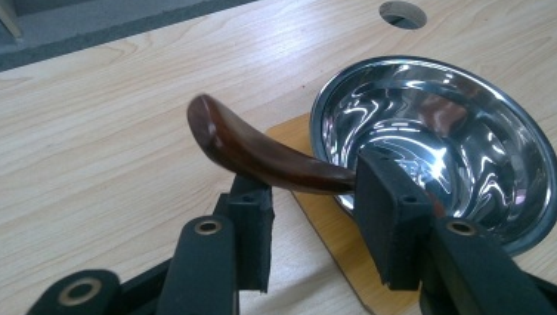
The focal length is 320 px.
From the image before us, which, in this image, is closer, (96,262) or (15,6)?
(96,262)

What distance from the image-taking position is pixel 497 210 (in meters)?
0.173

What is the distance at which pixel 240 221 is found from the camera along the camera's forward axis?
0.077 m

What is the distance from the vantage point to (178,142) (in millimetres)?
223

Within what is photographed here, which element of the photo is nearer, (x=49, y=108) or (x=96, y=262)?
(x=96, y=262)

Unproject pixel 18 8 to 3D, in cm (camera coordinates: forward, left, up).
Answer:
(123.3, 99.9, 57.4)

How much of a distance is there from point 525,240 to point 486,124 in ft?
0.265

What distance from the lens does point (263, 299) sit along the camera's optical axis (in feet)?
0.560

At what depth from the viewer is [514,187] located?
0.174 m

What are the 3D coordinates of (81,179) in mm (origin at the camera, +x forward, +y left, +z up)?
(204, 125, -14)

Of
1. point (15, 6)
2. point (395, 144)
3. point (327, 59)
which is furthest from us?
point (15, 6)

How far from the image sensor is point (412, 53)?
29.1cm

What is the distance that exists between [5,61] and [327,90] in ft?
4.360

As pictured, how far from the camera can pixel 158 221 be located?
0.628ft

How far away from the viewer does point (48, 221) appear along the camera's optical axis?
188 mm

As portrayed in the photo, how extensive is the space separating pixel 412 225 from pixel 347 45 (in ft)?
0.821

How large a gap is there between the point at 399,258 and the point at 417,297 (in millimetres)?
118

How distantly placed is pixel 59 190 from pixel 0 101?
0.319ft

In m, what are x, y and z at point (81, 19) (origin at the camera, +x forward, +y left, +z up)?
(1.214, 0.746, 0.522)

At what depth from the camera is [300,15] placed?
31.4 centimetres

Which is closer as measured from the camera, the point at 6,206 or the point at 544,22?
the point at 6,206

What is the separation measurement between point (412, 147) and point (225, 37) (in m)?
0.186

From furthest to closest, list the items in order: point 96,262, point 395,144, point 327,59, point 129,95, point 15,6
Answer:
point 15,6
point 327,59
point 129,95
point 395,144
point 96,262
